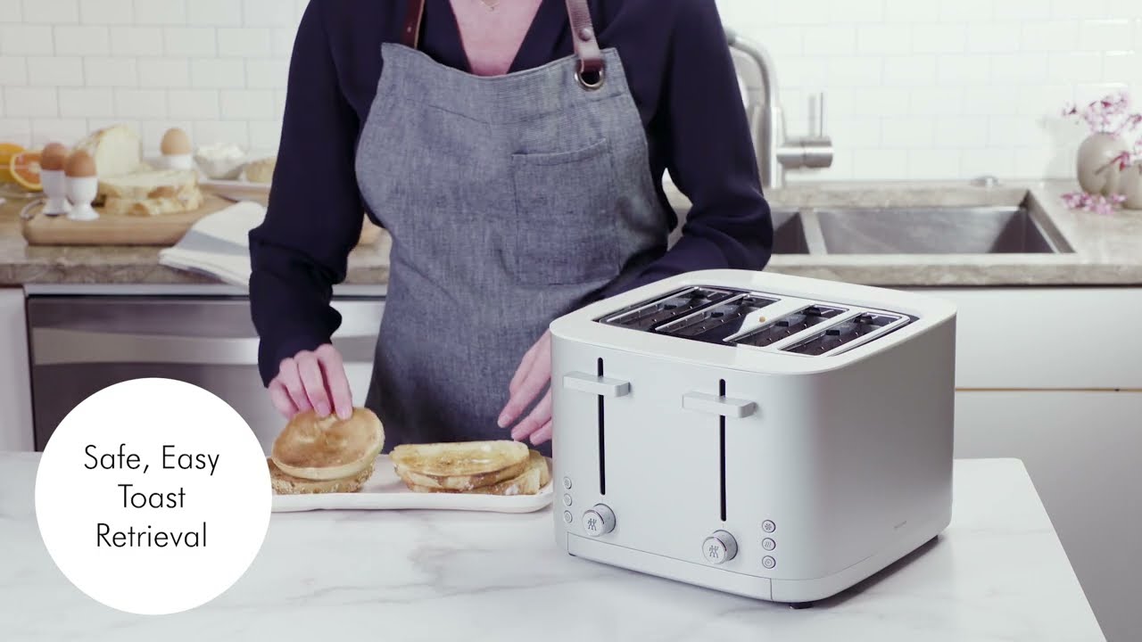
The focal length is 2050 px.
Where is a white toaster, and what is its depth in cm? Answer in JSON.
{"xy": [753, 432], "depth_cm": 181.8}
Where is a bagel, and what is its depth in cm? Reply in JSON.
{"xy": [328, 446], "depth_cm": 213.8}
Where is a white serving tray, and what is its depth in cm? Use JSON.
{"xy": [408, 500], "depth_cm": 207.4}
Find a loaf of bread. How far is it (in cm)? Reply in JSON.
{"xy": [154, 204], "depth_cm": 344.4}
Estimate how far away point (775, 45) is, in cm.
382.2
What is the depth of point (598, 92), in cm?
239.9
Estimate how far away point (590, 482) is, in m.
1.94
